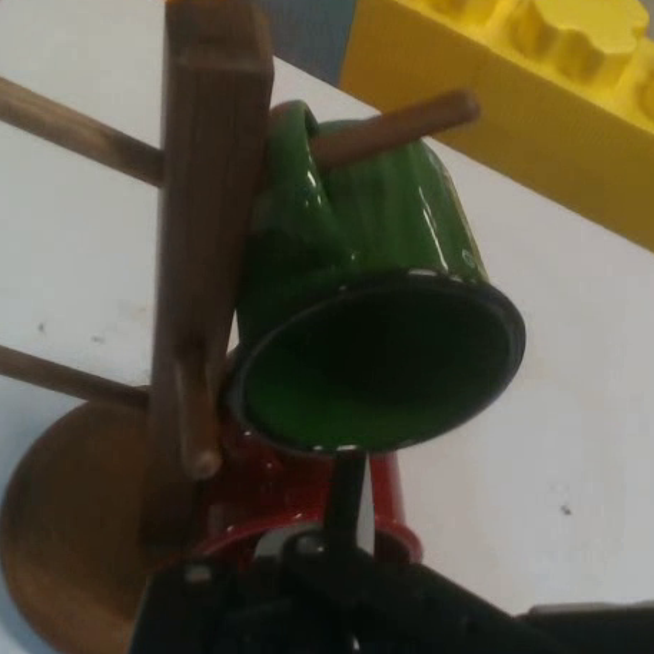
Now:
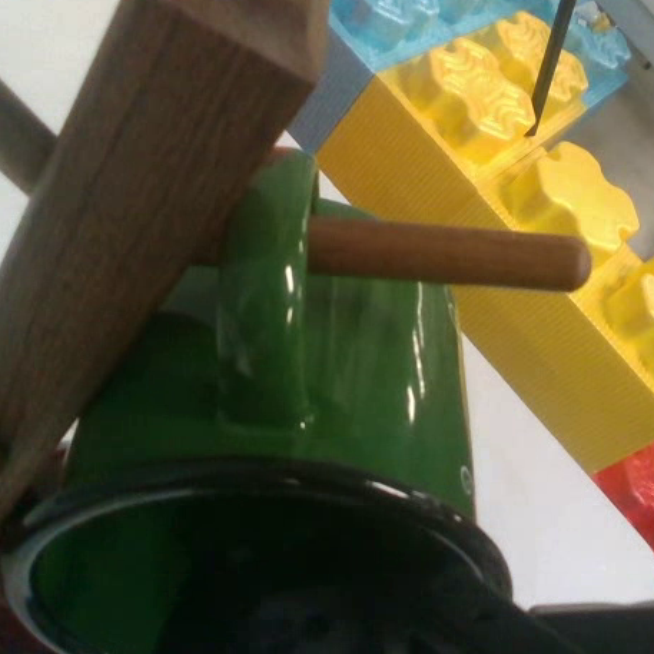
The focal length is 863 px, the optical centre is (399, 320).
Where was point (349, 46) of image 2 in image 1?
out of view
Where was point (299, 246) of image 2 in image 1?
[309, 159]
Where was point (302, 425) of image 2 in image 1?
[352, 258]
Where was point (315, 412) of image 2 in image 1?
[359, 249]
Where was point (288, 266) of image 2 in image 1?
[308, 173]
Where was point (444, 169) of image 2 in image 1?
[452, 41]
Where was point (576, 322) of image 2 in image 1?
[620, 130]
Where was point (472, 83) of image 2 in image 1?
out of view
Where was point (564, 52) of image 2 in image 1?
out of view
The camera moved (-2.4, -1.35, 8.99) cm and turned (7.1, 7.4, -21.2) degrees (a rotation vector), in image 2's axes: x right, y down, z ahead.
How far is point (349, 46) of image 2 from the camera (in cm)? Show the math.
Match in image 1: out of view, so can't triangulate
Depth by eye ≈ 83.5 cm
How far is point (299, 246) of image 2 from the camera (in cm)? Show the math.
Match in image 1: (309, 159)
Lens distortion: small
Corrected for the turn = (309, 159) rotated by (-7.1, -7.4, 21.2) degrees = (245, 222)
Shift in x = 245 − 299 = -54 px
Pixels from centre = 245 − 399 = -154 px
Depth = (focal length × move right − pixels from centre × move ahead) ÷ shift = (863 × (-2.4) − (-154) × 8.99) ÷ (-54) = (-2071.2 − (-1384.46)) ÷ (-54) = -686.74 ÷ (-54) = 12.7 cm
